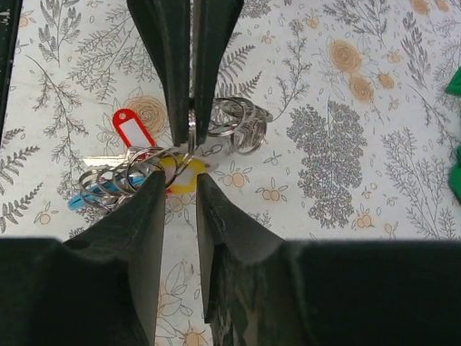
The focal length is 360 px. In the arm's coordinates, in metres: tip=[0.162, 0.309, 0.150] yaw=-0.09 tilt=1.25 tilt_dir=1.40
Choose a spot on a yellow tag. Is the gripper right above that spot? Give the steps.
Yellow tag: pixel (188, 187)
Going straight down, the gripper lands at: (138, 224)
Gap right in the picture ≈ 0.039 m
Gap up in the picture ≈ 0.031 m
Picture right, in the arm's axes = (cos(yaw), sin(yaw)) = (cos(-0.09), sin(-0.09)) = (0.996, -0.090)
Picture up, in the arm's axes = (-sin(yaw), cos(yaw)) = (0.090, 0.996)
Move = gap right * picture right + gap up * picture up = 0.039 * (0.996, -0.090) + 0.031 * (0.090, 0.996) = (0.042, 0.027) m
Target = tip + move = (0.162, 0.309) + (0.042, 0.027) = (0.204, 0.336) m
Distance to move = sqrt(0.042^2 + 0.027^2) = 0.050 m
Lined up (within 0.02 m)? 0.050 >= 0.02, so no
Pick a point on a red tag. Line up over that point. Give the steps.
Red tag: pixel (129, 126)
Going straight down, the gripper lands at: (138, 224)
Gap right in the picture ≈ -0.012 m
Gap up in the picture ≈ 0.079 m
Picture right, in the arm's axes = (cos(yaw), sin(yaw)) = (cos(-0.09), sin(-0.09)) = (0.996, -0.090)
Picture up, in the arm's axes = (-sin(yaw), cos(yaw)) = (0.090, 0.996)
Move = gap right * picture right + gap up * picture up = -0.012 * (0.996, -0.090) + 0.079 * (0.090, 0.996) = (-0.005, 0.080) m
Target = tip + move = (0.162, 0.309) + (-0.005, 0.080) = (0.157, 0.389) m
Distance to move = sqrt((-0.005)^2 + 0.080^2) = 0.080 m
Lined up to begin with (within 0.02 m)? 0.080 >= 0.02, so no
